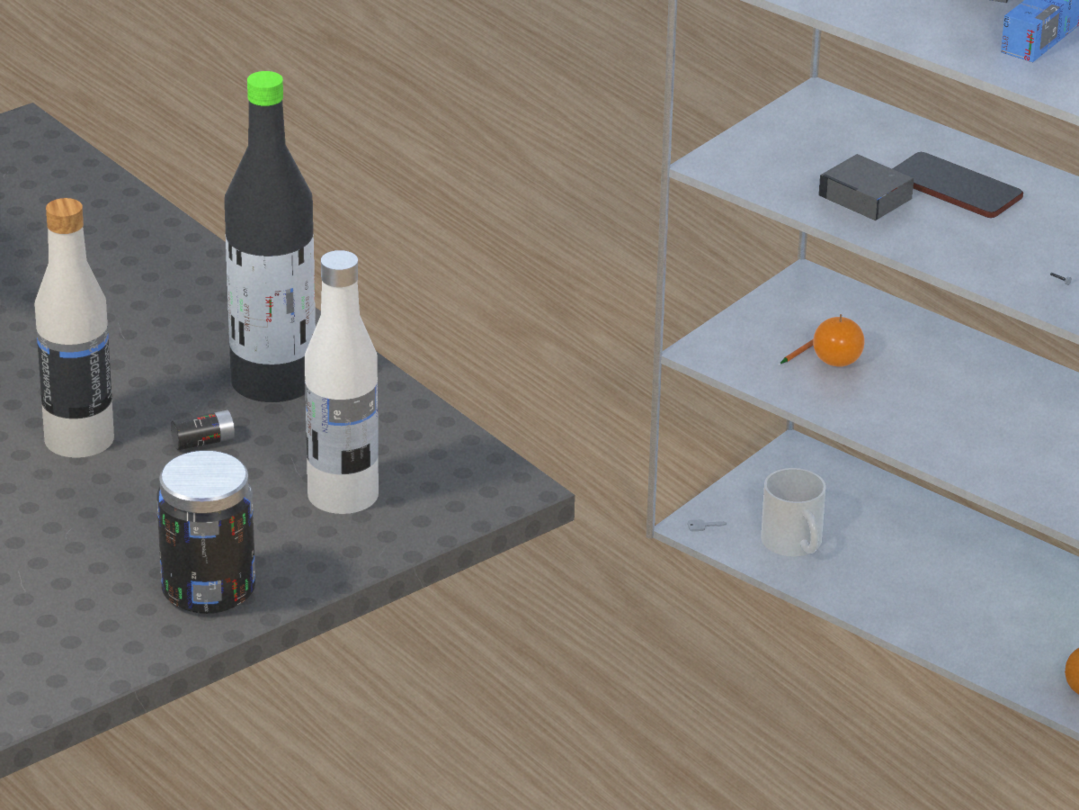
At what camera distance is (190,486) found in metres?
2.79

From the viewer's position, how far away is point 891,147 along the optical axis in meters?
4.25

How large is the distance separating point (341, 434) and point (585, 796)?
4.081 ft

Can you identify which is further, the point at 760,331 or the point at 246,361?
the point at 760,331

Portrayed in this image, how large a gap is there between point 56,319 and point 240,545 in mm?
282

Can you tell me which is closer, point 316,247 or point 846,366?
point 846,366

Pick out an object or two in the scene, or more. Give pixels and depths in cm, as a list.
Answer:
- bottle (269, 256): 301.9 cm

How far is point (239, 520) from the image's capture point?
280.1cm

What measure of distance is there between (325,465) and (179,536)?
0.606 ft

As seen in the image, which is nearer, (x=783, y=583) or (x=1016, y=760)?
(x=1016, y=760)

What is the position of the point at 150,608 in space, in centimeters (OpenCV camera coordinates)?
(-31.5, 16.5, 284.6)

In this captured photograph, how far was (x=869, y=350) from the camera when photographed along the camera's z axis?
14.313ft

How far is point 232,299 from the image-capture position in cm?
306.4

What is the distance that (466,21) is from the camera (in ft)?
18.65

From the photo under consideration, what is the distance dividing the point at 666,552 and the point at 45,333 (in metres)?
1.63

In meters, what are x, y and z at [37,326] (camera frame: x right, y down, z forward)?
(-0.424, -0.066, 2.973)

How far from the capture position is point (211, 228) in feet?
16.81

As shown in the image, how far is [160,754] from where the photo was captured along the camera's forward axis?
4.12 meters
